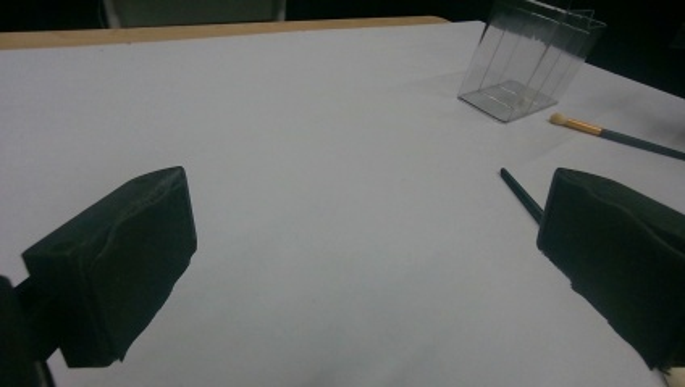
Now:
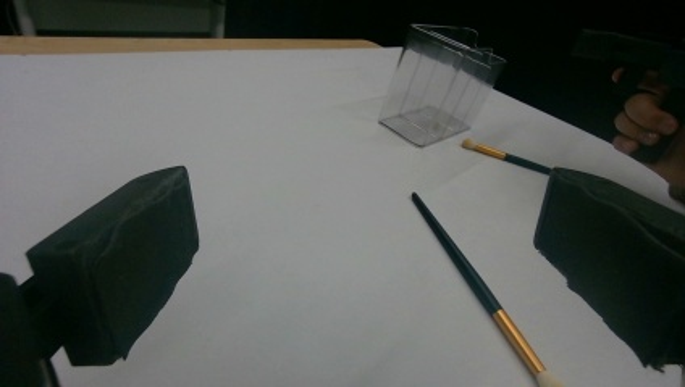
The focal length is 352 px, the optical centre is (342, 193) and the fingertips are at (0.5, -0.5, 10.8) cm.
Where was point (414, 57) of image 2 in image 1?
[498, 28]
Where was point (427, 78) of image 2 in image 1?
[510, 50]
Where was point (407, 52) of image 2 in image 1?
[492, 23]
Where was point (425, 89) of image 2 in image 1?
[508, 62]
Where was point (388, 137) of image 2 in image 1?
[468, 114]
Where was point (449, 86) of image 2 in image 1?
[540, 56]
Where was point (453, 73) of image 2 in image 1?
[545, 41]
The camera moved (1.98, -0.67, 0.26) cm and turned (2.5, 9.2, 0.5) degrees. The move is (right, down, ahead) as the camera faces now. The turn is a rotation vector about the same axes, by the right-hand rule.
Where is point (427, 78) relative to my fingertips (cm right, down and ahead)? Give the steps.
In image 1: (510, 50)
Lens distortion: small, but the shift is too small to rely on once the turn is undone
Estimated depth ≈ 33.6 cm
Right of the camera = (x - centre x) × depth / focal length = (427 - 342) × 33.6 / 352 = 8.1 cm
Down from the camera = (y - centre y) × depth / focal length = (78 - 193) × 33.6 / 352 = -11.0 cm
From the fingertips = (right, down, depth) - fingertips = (8.1, -11.0, 33.6) - (0.5, -0.5, 10.8) = (7.6, -10.5, 22.8) cm
If I closed now, would that point be between the fingertips? no
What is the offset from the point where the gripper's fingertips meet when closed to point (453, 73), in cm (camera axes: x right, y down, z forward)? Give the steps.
In image 1: (545, 41)
Lens distortion: small, but the shift is too small to rely on once the turn is undone
Estimated depth ≈ 32.0 cm
Right of the camera = (x - centre x) × depth / focal length = (453 - 342) × 32.0 / 352 = 10.1 cm
Down from the camera = (y - centre y) × depth / focal length = (73 - 193) × 32.0 / 352 = -10.9 cm
From the fingertips = (right, down, depth) - fingertips = (10.1, -10.9, 32.0) - (0.5, -0.5, 10.8) = (9.6, -10.4, 21.2) cm
If I closed now, would that point be between the fingertips? no
